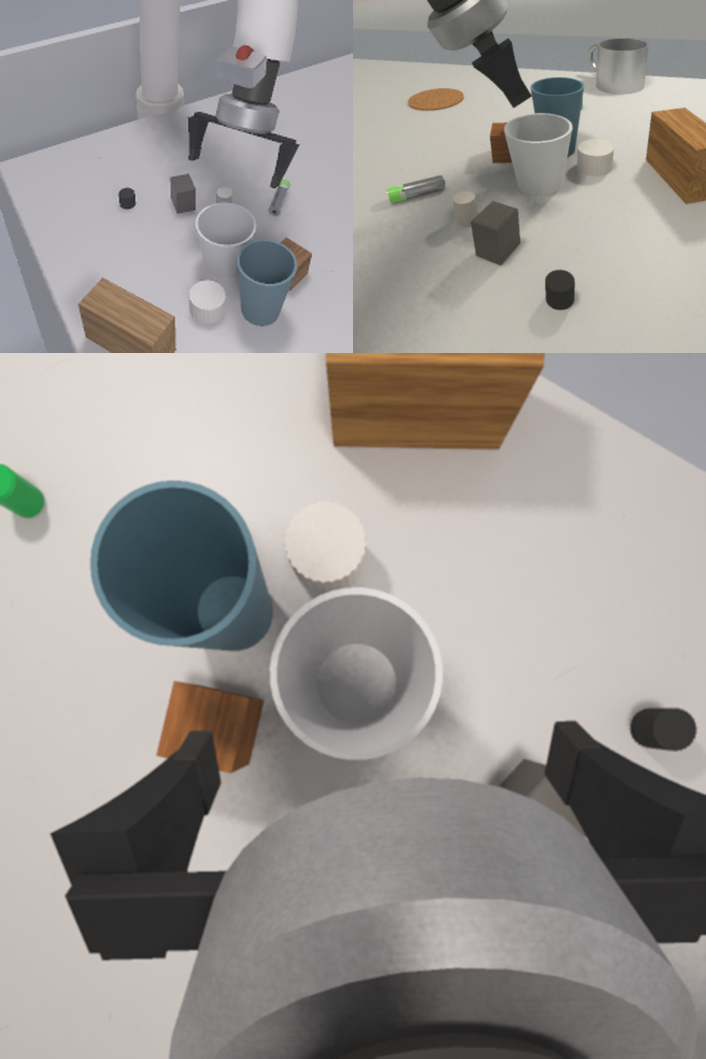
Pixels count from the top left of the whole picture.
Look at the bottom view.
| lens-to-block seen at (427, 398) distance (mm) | 234 |
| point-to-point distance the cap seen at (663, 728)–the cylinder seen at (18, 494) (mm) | 390 |
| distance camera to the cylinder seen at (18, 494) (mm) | 261 |
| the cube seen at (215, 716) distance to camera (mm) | 238 |
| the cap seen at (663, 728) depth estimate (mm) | 254 |
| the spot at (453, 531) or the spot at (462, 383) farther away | spot at (453, 531) |
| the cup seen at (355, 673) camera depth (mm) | 274 |
